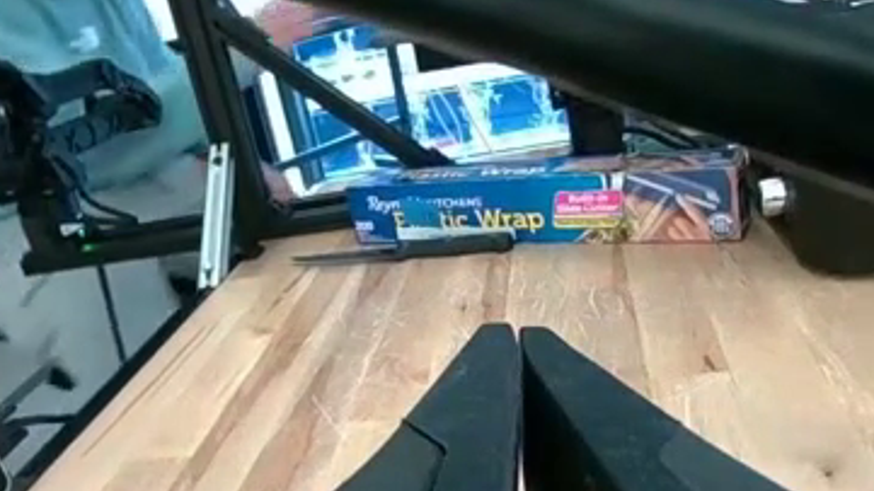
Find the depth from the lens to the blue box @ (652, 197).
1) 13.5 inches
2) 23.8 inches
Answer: 2
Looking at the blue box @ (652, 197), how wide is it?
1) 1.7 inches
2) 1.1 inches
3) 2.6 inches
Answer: 3
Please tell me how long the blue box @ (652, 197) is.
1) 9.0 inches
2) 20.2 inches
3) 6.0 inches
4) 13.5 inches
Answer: 4
